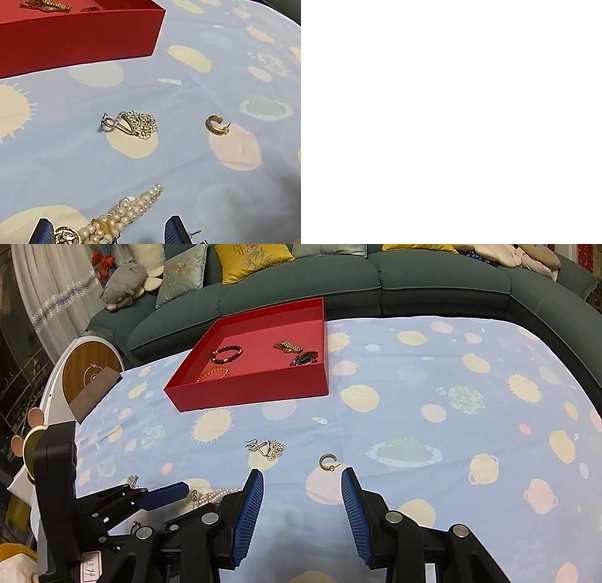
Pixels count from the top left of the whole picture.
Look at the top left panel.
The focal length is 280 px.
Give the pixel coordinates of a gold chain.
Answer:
[43, 5]

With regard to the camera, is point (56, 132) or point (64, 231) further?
point (56, 132)

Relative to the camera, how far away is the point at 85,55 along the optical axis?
8.86 inches

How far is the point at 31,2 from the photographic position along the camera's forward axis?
0.289 meters

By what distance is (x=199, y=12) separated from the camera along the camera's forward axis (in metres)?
0.398

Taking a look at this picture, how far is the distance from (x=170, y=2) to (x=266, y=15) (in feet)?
0.810

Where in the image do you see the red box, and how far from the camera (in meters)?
(19, 52), 0.188 meters

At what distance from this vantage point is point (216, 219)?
155 mm

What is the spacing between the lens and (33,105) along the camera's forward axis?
0.598 feet

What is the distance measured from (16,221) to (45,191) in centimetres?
2.3

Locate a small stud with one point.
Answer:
(203, 243)

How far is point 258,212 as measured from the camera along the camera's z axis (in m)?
0.167

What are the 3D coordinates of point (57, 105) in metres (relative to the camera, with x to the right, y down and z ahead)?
(-0.064, -0.012, 0.187)

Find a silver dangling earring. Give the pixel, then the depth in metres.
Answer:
(132, 123), 0.193 metres

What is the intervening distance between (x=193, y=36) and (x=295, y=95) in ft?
0.454

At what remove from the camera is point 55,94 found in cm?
19.5

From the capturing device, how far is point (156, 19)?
236 mm

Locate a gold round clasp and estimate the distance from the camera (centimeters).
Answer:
(68, 240), 12.2 centimeters

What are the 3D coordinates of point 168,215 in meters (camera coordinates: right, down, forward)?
(0.011, 0.051, 0.149)

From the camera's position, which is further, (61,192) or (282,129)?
(282,129)

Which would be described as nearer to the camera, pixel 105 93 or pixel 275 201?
pixel 275 201

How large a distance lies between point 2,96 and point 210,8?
361 mm
